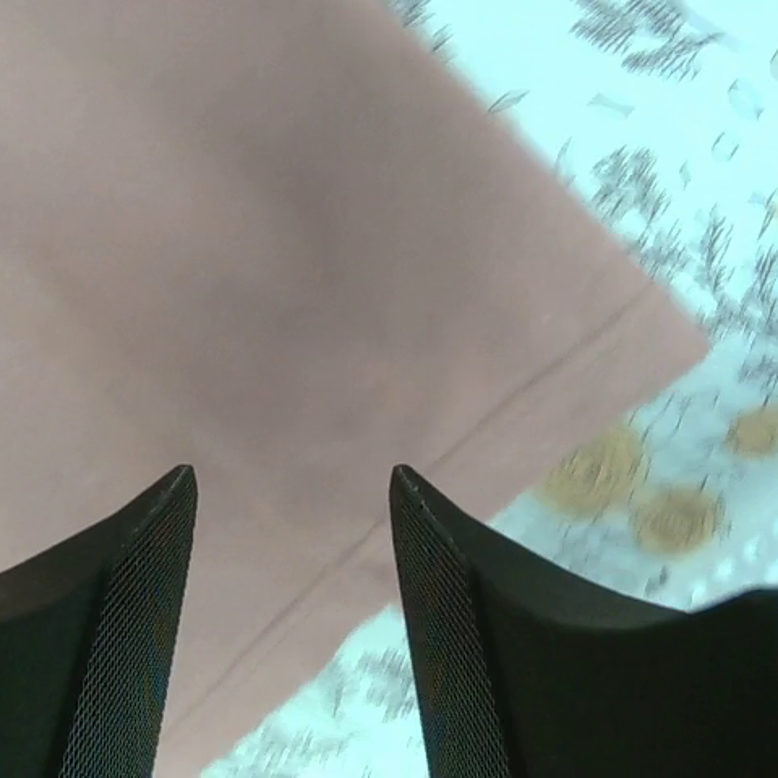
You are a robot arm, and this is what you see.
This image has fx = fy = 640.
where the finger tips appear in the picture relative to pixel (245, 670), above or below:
Above
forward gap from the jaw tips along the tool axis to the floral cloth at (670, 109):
0.082 metres
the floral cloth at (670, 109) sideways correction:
Right 0.098 metres
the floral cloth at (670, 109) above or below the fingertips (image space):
Above
